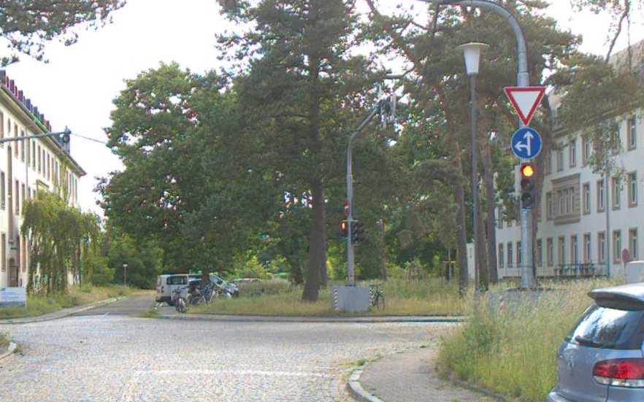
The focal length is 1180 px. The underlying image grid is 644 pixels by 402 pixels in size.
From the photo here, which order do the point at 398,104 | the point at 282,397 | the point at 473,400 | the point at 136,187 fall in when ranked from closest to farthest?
the point at 473,400 → the point at 282,397 → the point at 398,104 → the point at 136,187

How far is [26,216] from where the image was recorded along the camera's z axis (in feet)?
240

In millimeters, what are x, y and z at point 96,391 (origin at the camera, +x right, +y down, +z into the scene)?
(-3137, 2532, 16158)

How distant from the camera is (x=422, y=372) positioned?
1827cm

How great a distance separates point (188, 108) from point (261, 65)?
1620 cm

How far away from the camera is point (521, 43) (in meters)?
44.9

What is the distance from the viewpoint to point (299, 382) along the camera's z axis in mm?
17846

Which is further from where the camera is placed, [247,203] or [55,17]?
[247,203]

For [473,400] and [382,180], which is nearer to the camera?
[473,400]

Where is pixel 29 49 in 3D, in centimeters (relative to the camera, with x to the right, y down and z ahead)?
(-718, -356, 2879)

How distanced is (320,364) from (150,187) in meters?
41.8

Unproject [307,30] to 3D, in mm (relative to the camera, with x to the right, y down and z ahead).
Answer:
(-607, -6560, 48115)

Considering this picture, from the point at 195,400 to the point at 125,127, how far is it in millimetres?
49651

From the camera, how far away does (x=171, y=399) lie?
15.0 metres

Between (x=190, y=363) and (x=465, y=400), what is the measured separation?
26.7ft

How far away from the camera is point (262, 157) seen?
159ft

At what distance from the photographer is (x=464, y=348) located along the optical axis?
1693 centimetres

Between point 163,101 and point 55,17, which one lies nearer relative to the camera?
point 55,17

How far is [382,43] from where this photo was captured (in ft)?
154

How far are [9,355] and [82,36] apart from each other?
36.4 feet

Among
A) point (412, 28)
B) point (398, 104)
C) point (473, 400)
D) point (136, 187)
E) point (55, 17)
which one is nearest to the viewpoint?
point (473, 400)

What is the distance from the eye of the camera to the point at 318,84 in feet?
164

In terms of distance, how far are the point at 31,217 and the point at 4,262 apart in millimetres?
4875
